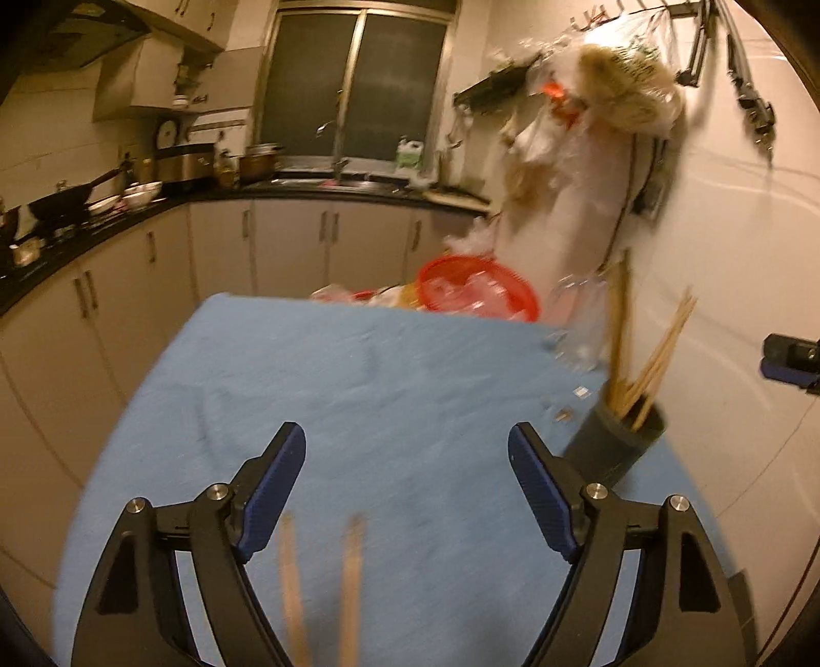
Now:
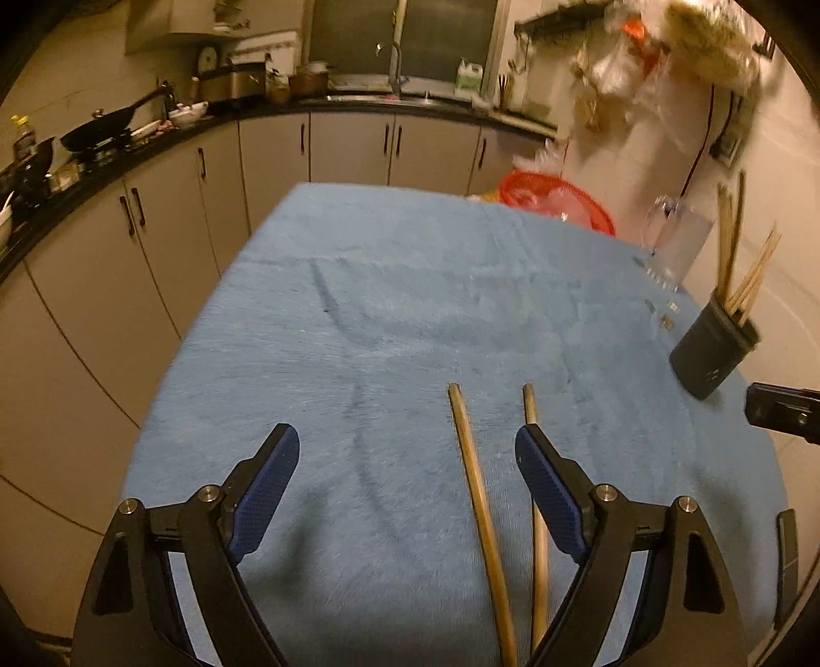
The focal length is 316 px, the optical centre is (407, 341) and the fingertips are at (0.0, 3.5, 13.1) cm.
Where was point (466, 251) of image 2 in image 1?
[339, 370]
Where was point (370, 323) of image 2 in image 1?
[233, 453]
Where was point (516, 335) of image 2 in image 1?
[361, 463]
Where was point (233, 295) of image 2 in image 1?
[134, 420]
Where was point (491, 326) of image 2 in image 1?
[338, 455]
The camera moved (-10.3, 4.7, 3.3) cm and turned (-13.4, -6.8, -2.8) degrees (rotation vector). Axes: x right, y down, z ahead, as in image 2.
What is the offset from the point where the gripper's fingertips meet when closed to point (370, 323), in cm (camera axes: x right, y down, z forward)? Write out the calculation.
Same point in image 1: (233, 453)
Lens distortion: too large to triangulate
Depth by eye ≈ 24.0 cm
Right of the camera = (x - centre x) × depth / focal length = (370 - 407) × 24.0 / 316 = -2.8 cm
Down from the camera = (y - centre y) × depth / focal length = (323 - 341) × 24.0 / 316 = -1.4 cm
Offset = (right, down, depth) - fingertips = (-2.8, -1.4, 24.0) - (0.0, 3.5, 13.1) = (-2.8, -4.9, 10.9) cm
Between the fingers? no
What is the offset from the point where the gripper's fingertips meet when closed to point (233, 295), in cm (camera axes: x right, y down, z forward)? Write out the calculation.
Same point in image 1: (134, 420)
Lens distortion: too large to triangulate
Depth by eye ≈ 24.2 cm
Right of the camera ≈ -15.1 cm
Down from the camera ≈ -4.0 cm
Offset = (right, down, depth) - fingertips = (-15.1, -4.0, 24.2) - (0.0, 3.5, 13.1) = (-15.1, -7.5, 11.1) cm
Between the fingers? no
